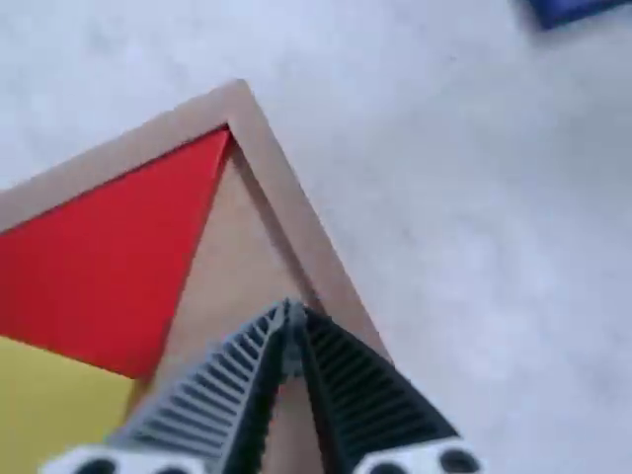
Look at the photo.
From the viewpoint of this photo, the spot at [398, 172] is 12.8 cm away.
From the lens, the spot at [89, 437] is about 11.0 cm away.
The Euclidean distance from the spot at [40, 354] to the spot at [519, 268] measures 12.9 cm.
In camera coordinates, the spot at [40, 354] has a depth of 11.2 cm.
